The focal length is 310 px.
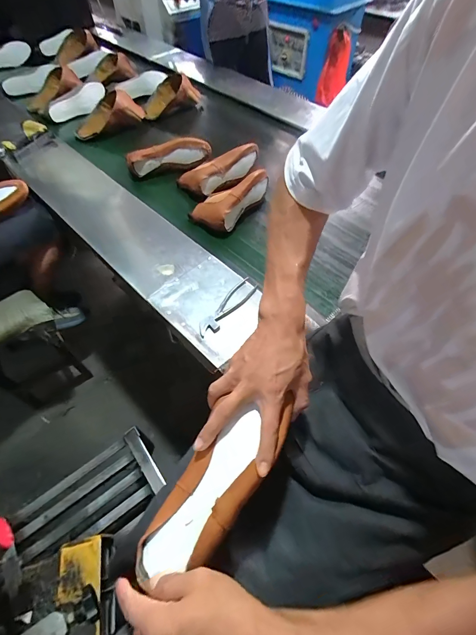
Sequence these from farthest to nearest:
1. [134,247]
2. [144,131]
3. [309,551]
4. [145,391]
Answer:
[145,391] → [144,131] → [134,247] → [309,551]

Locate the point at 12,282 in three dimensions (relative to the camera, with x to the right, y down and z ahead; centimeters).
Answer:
(-78.7, -12.2, 108.7)

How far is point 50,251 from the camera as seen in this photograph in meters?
1.085

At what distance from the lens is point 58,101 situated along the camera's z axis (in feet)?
4.189

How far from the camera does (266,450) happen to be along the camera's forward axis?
355mm

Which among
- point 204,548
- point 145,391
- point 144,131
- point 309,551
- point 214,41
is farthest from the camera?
point 214,41

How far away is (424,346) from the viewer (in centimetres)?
32.3

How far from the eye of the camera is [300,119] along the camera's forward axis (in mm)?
1470

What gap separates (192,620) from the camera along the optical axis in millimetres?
274

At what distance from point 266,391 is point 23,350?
1419 mm

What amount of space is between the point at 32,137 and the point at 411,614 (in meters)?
1.578

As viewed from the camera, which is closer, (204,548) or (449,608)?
(449,608)

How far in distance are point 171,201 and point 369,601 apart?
1.073 metres

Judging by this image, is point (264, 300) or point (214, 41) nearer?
point (264, 300)

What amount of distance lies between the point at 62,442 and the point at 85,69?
5.836ft

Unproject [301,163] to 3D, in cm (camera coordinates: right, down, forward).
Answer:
(8.0, -19.4, 39.4)

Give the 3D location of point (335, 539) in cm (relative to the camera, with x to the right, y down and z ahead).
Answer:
(12.3, 28.1, 39.5)

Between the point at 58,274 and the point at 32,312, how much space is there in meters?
0.458

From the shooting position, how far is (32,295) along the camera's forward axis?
1.068 meters

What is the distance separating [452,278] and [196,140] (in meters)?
1.108

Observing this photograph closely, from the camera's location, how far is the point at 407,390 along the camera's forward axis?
353mm

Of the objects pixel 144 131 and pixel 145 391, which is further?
pixel 145 391

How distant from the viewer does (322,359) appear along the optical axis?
503 millimetres
